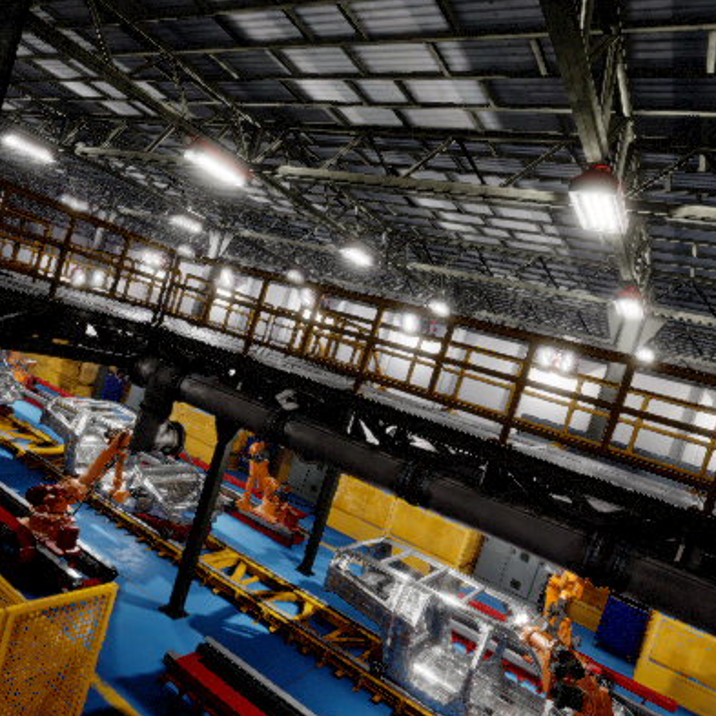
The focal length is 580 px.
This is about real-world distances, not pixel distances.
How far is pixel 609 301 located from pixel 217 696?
1430cm

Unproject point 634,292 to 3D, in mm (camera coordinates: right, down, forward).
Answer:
(6103, -1444, 14021)

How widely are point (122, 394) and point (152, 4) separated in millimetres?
17146

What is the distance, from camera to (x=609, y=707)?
17.9ft

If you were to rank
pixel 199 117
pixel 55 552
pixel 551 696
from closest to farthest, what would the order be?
pixel 551 696
pixel 55 552
pixel 199 117

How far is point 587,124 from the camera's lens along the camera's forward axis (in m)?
7.15

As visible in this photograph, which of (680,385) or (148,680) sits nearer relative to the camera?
(148,680)

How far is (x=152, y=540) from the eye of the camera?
10960 millimetres

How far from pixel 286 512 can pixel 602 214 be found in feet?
29.5

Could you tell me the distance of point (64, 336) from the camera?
33.8ft

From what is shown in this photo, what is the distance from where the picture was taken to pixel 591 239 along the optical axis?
15295mm

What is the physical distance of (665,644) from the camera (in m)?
12.4

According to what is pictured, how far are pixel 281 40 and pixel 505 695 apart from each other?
10.8 metres

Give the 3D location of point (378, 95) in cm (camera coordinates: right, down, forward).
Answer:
(27, -459, 1048)

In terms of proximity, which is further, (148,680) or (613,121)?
(613,121)

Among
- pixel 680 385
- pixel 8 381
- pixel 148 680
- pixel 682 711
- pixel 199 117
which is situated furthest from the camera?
pixel 680 385

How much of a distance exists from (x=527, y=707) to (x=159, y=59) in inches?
491

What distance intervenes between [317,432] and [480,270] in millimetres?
16256

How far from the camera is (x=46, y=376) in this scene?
74.6 feet

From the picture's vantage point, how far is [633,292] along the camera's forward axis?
1404cm

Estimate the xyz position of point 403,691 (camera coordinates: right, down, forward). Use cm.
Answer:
(60, 484, 844)

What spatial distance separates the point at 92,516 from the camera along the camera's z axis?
1127 centimetres

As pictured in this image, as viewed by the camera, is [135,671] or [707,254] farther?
[707,254]
